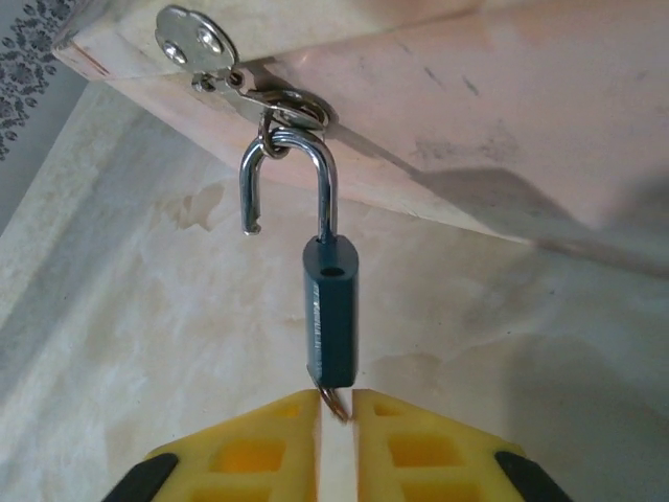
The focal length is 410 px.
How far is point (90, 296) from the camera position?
0.265 metres

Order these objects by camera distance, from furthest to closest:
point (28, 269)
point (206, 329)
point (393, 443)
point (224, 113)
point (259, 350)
point (28, 269) > point (206, 329) > point (259, 350) > point (224, 113) > point (393, 443)

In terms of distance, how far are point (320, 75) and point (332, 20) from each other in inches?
0.80

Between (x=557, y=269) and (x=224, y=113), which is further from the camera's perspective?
(x=224, y=113)

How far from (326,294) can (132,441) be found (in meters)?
0.144

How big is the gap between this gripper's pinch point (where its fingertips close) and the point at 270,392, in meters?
0.046

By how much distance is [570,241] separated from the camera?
0.287 ft

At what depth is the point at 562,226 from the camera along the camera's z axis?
0.272ft

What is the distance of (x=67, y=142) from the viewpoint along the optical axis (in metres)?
0.526

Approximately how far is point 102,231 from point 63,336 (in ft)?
0.255

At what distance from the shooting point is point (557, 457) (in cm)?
7.9

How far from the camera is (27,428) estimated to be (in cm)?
24.5

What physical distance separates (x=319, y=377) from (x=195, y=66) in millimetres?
65

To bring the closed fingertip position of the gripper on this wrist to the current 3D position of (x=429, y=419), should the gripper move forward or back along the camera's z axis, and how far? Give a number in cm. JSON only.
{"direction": "back", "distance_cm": 1.8}

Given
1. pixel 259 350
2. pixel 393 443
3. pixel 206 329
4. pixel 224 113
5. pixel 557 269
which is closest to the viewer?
pixel 393 443

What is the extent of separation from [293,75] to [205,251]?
0.134m

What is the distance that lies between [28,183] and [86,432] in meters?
0.597

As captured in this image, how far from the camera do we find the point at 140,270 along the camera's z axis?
0.232 meters

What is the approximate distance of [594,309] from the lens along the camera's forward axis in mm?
85

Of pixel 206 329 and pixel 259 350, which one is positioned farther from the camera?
pixel 206 329

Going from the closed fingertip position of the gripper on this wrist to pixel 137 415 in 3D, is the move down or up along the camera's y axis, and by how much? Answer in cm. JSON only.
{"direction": "down", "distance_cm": 3.4}

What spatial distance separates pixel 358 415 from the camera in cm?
7.8

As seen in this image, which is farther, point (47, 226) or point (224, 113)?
point (47, 226)

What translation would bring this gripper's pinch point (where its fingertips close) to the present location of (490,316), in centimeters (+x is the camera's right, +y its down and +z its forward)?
(3.7, -2.1, 0.5)

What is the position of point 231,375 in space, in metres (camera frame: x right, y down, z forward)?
(-0.037, 0.043, 0.148)

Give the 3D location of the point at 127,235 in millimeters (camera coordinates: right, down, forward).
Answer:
(-135, -13, 267)

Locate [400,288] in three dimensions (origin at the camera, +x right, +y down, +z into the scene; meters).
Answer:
(0.019, 0.009, 0.117)
